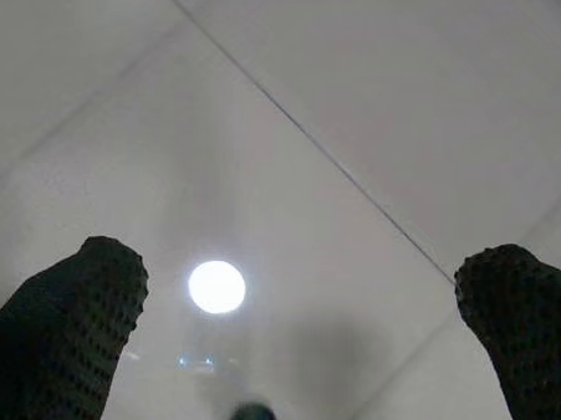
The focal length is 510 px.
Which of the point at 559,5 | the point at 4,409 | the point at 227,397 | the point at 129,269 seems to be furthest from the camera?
the point at 559,5

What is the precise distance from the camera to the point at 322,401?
598 mm

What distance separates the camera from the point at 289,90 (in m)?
0.69

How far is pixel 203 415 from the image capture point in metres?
0.58

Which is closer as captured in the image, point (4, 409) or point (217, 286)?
point (4, 409)

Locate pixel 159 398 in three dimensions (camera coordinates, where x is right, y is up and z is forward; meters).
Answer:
(-0.141, -0.219, 0.579)

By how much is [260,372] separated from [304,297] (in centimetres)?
10.3

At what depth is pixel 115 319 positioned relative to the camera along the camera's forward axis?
0.284ft

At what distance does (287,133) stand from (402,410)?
376 mm

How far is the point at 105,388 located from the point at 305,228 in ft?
1.82

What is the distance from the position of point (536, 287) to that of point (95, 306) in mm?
68

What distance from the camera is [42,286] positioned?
0.07 m

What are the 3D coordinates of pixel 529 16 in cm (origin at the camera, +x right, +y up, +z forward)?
(40.9, 31.8, 83.6)

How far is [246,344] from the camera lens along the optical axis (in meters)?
0.60

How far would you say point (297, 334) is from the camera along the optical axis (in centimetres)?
61.0

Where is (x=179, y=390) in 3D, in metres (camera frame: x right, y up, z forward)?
(-0.118, -0.212, 0.583)

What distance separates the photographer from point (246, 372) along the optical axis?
1.956ft

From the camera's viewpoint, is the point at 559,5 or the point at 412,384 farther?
the point at 559,5

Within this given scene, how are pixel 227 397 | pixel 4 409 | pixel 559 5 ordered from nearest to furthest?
pixel 4 409, pixel 227 397, pixel 559 5

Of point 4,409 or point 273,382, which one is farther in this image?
point 273,382

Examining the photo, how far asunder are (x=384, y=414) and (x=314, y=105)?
0.41 m

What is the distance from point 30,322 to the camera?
2.59 inches

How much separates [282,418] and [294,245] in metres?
0.21
